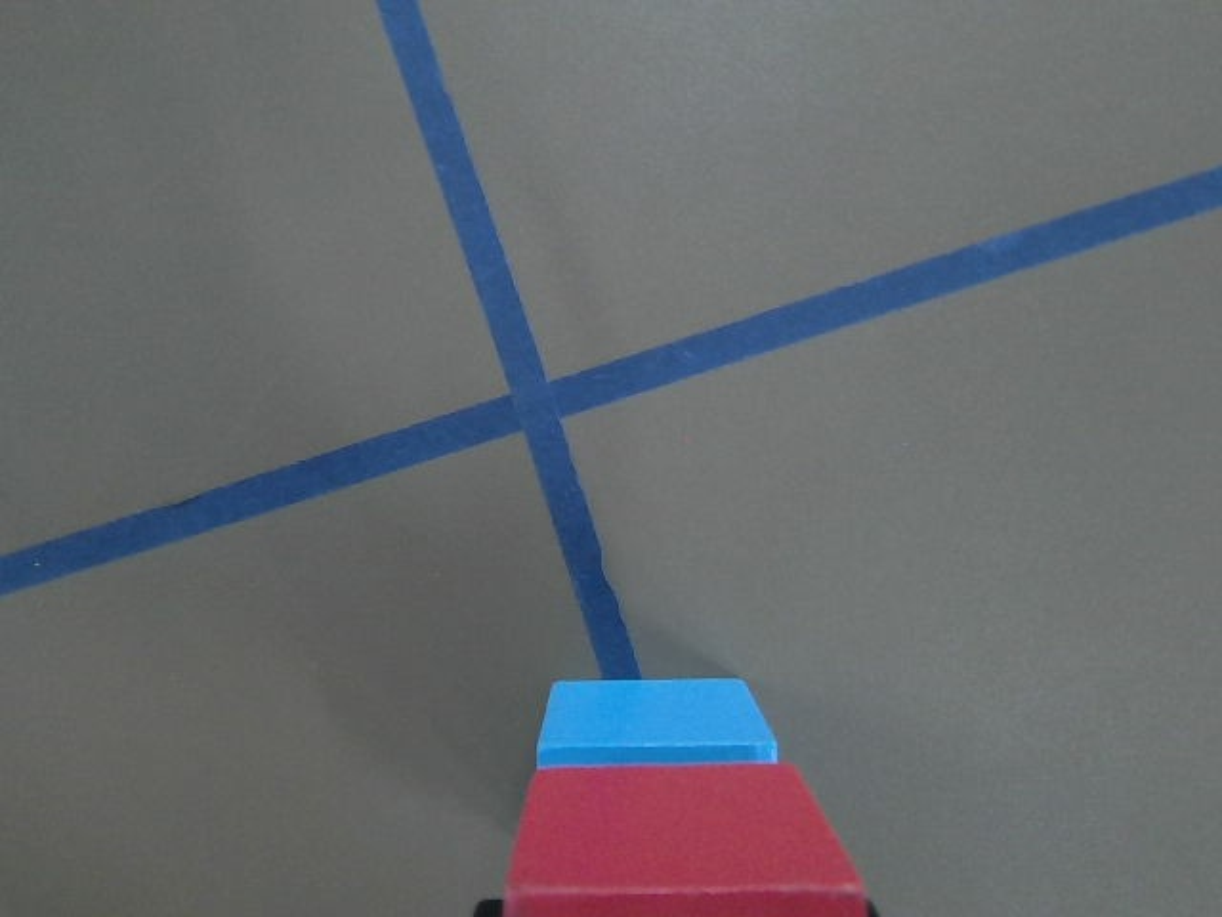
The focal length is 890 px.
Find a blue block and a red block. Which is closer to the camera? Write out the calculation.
Blue block: pixel (659, 723), depth: about 19.3 cm
Red block: pixel (678, 841), depth: about 13.3 cm
Depths: 13.3 < 19.3
Closer to the camera: red block
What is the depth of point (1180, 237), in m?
0.227
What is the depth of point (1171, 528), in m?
0.229
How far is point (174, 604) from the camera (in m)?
0.231
